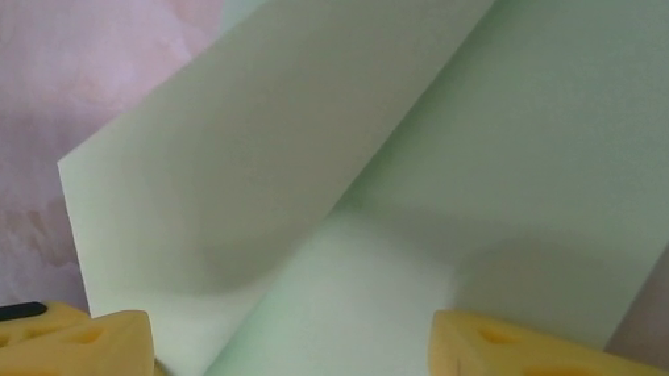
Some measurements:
1. left or right of the jaws: the paper at (x=527, y=196)
Right
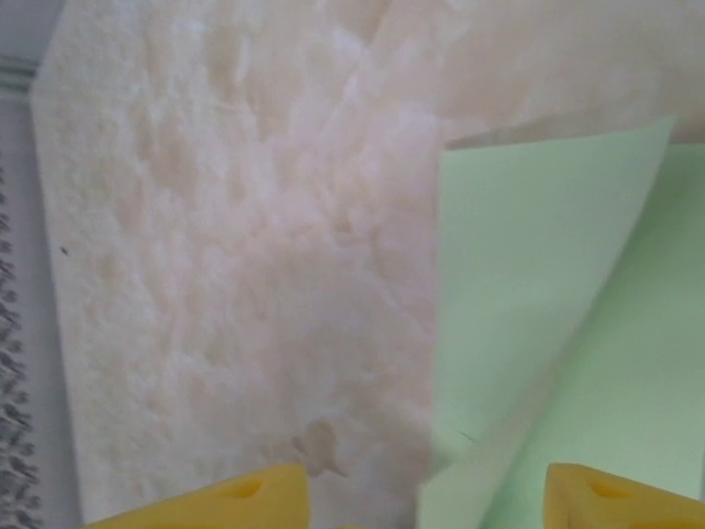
2. left or right of the jaws: the pale green paper at (x=629, y=413)
Right
